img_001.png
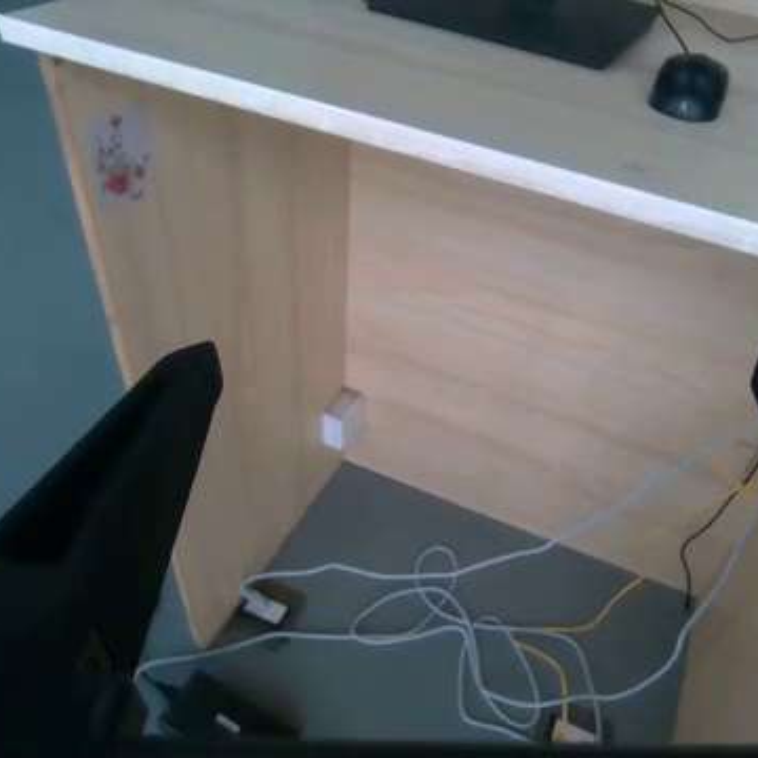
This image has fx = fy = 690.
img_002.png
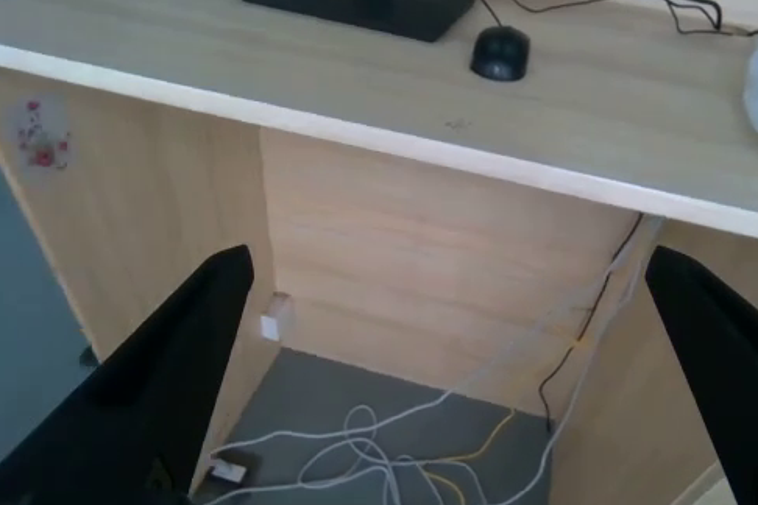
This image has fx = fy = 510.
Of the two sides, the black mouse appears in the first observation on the right.
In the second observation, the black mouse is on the right.
